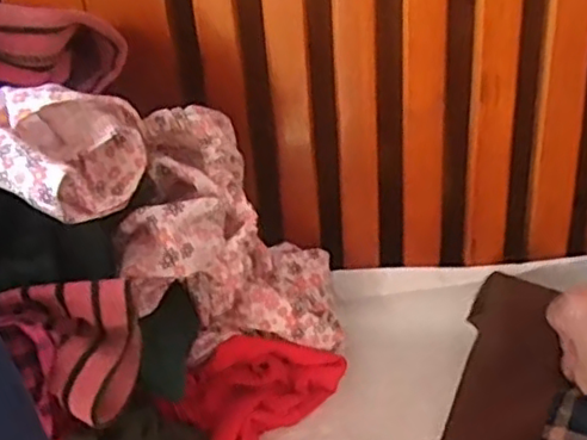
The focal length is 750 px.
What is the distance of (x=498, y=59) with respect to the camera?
48.3 cm

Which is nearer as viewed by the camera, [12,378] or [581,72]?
[12,378]

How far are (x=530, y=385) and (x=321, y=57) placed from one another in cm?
25.1

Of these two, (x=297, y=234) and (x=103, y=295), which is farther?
(x=297, y=234)

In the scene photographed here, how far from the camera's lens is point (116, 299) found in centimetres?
35.1

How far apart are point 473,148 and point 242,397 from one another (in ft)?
0.747

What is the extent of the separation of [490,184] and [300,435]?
0.711 feet

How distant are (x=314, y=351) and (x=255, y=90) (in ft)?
0.591

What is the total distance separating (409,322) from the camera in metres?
0.573

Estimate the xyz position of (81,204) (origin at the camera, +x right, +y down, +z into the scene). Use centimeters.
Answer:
(-10.3, -0.8, 36.5)

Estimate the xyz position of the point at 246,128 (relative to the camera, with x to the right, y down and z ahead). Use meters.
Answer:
(-0.033, -0.064, 0.522)

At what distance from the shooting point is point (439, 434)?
480 millimetres

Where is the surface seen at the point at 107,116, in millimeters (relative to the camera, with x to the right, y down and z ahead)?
(-97, -54, 391)

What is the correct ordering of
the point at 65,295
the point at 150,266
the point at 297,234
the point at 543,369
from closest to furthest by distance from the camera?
1. the point at 65,295
2. the point at 150,266
3. the point at 543,369
4. the point at 297,234

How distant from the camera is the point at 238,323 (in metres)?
0.488

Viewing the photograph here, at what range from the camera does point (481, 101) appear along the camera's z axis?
497 millimetres

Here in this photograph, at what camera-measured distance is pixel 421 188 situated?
1.754ft

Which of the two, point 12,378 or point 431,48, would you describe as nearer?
point 12,378

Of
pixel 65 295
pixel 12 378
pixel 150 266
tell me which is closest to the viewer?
pixel 12 378

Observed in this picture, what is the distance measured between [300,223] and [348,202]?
3.9 cm

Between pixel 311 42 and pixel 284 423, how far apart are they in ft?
0.818

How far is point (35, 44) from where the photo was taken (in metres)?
0.414

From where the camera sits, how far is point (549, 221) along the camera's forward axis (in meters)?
0.533
